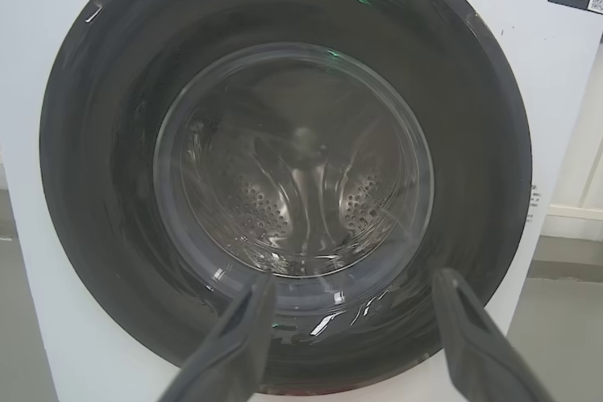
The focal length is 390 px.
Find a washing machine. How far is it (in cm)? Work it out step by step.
Pixel: (287, 99)
Endpoints: (11, 201), (546, 201)
Apparent size = 546 − 11 = 535 px
Real size ≈ 58.7 cm
Depth = focal length × real size / apparent size = 390 × 58.7 / 535 = 42.8 cm
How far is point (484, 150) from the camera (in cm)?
38.5
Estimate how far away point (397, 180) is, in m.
0.44
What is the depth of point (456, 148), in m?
0.39
